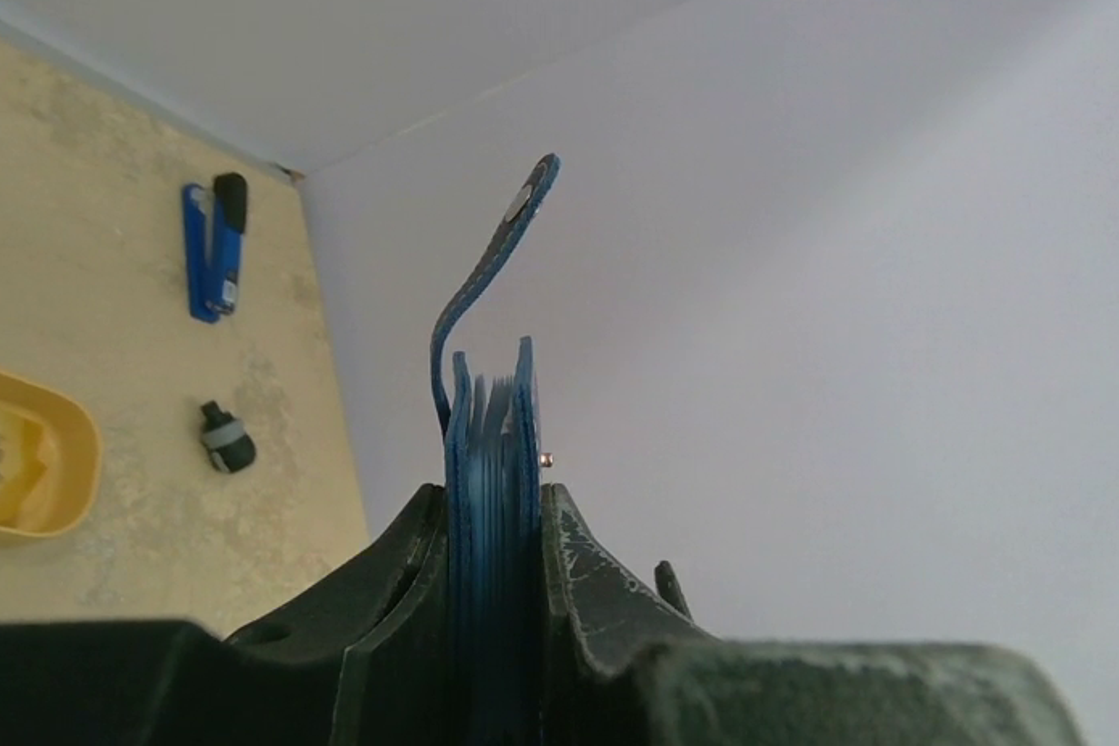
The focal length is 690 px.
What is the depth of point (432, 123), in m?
0.884
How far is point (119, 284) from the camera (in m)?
0.597
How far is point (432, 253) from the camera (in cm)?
86.7
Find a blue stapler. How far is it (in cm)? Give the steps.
Position in the image: (211, 253)
Opposite edges: (214, 178), (214, 321)
Apparent size = 321 - 178 = 143 px
Actual size ~ 14.4 cm
Depth = focal length * actual size / apparent size = 690 * 14.4 / 143 = 69.5 cm
